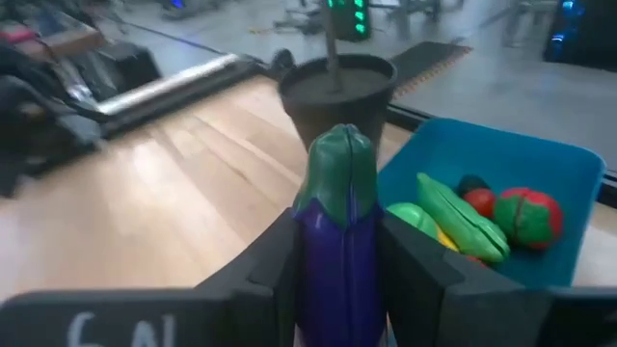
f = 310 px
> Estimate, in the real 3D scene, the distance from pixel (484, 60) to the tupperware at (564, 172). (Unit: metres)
2.963
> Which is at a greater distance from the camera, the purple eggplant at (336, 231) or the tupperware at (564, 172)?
tupperware
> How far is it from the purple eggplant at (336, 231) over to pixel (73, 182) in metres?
0.462
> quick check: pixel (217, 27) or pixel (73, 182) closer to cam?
pixel (73, 182)
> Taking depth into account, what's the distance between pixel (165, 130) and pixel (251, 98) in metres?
0.150
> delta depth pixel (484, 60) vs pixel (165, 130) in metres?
2.201
